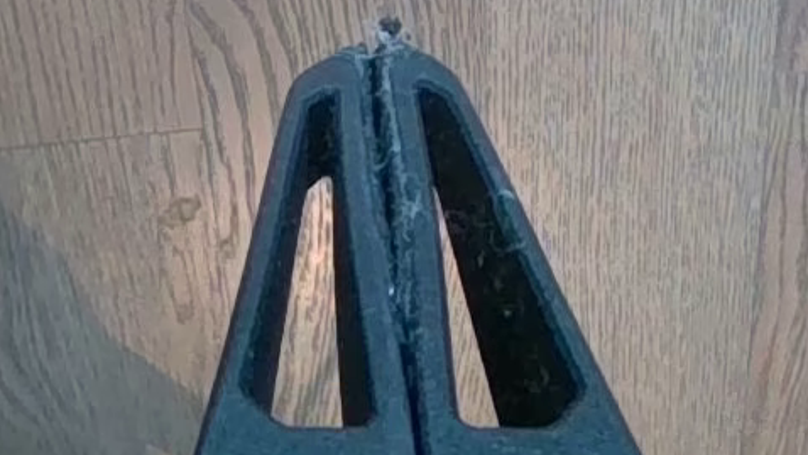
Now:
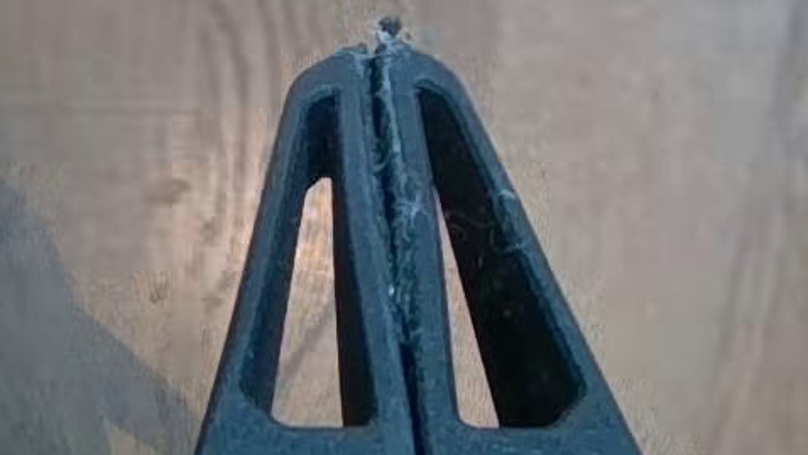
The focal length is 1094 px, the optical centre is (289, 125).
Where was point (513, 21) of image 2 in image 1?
[502, 0]
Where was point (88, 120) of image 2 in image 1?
[94, 149]
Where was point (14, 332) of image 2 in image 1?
[47, 367]
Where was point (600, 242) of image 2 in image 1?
[619, 211]
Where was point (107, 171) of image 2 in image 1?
[118, 197]
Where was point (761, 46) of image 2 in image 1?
out of view
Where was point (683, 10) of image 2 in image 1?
out of view
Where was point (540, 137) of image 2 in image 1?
[544, 113]
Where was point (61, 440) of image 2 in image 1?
out of view
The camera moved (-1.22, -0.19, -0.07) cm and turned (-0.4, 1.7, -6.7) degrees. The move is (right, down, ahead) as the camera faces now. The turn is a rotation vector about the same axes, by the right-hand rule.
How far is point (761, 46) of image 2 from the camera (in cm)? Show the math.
Same point in image 1: out of view, so can't triangulate
Depth by eye ≈ 44.2 cm
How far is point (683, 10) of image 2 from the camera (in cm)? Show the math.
Same point in image 1: out of view, so can't triangulate
Depth by eye ≈ 43.9 cm
